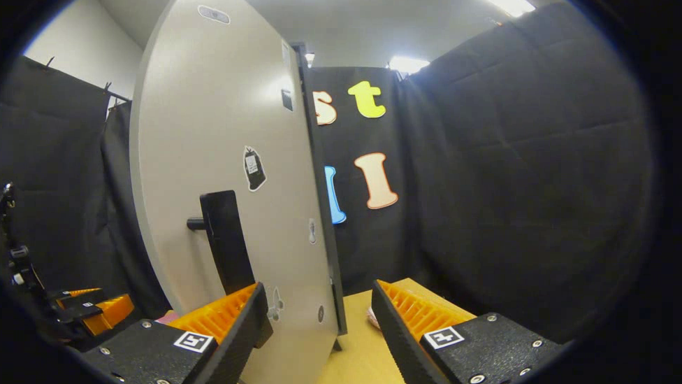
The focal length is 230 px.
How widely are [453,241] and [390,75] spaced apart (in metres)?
1.121

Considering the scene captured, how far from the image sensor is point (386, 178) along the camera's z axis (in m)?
1.012

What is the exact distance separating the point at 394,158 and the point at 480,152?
418 millimetres

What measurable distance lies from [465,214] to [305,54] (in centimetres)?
88.6

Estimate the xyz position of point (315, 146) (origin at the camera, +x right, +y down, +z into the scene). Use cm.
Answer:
(-5.0, -10.3, 43.5)

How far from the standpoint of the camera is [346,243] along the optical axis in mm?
892

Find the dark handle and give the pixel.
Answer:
[225, 242]

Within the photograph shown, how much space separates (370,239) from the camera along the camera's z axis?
924 millimetres

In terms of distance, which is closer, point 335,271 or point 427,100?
point 335,271

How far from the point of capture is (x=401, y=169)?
41.01 inches

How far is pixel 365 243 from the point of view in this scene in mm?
914

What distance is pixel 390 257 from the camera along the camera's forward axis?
3.042 ft

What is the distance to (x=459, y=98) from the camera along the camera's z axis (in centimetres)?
83.2

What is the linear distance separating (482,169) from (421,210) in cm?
37.1

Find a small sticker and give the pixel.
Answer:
(253,167)

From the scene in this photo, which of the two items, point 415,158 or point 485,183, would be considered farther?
point 415,158

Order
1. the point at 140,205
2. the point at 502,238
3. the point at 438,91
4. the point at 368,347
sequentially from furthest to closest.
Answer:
the point at 438,91
the point at 502,238
the point at 368,347
the point at 140,205

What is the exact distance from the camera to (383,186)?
999mm

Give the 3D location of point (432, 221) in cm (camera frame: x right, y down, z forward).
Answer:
(43.4, 15.7, 97.8)
